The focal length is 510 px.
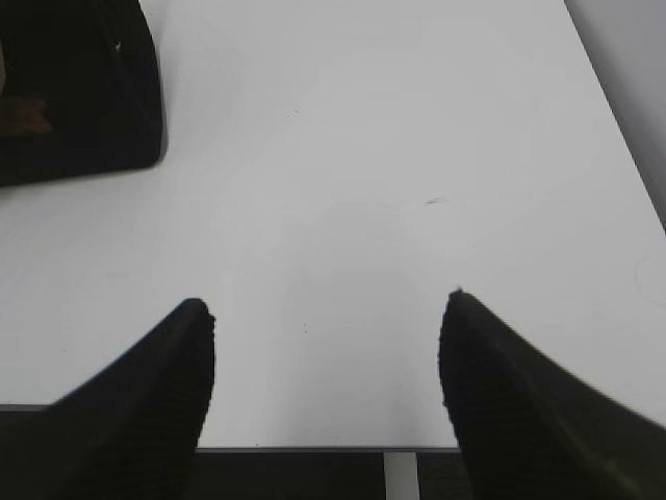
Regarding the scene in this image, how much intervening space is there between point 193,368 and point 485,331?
0.058 metres

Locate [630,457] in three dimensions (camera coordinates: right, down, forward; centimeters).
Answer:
(3.5, 2.7, 6.1)

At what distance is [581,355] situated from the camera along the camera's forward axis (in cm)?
34.3

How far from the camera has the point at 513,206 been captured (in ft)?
1.332

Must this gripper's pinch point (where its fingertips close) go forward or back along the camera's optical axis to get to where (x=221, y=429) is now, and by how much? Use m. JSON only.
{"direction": "forward", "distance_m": 0.189}

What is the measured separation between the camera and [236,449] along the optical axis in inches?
12.00

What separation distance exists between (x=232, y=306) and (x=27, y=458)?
0.293 m

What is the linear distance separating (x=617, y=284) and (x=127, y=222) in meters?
0.363

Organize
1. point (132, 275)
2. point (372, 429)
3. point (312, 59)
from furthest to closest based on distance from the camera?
point (312, 59)
point (132, 275)
point (372, 429)

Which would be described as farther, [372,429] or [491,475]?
[372,429]

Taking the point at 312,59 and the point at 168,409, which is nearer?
the point at 168,409

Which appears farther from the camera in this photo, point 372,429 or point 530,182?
point 530,182

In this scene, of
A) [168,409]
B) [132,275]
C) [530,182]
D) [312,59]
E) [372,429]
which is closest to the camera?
[168,409]

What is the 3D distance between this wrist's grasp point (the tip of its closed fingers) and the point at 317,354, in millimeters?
223

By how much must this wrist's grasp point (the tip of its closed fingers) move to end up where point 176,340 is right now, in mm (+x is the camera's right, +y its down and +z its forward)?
(-28, -5, -26)

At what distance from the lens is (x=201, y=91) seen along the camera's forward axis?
18.16 inches

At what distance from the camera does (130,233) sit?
0.380m

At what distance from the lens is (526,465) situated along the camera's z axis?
0.077 metres

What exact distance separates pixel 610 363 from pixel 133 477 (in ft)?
1.127

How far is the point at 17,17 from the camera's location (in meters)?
0.298

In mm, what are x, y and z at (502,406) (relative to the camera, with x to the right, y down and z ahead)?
(28, 30, 86)

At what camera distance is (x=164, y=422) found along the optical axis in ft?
0.292

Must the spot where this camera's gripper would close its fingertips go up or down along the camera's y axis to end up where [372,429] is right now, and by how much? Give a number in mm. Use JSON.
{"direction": "down", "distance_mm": 96}

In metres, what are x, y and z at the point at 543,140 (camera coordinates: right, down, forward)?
(0.181, -0.079, 0.445)

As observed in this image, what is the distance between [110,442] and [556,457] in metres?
0.058

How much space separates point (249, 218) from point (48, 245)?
0.144 metres

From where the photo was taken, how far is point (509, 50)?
1.661 feet
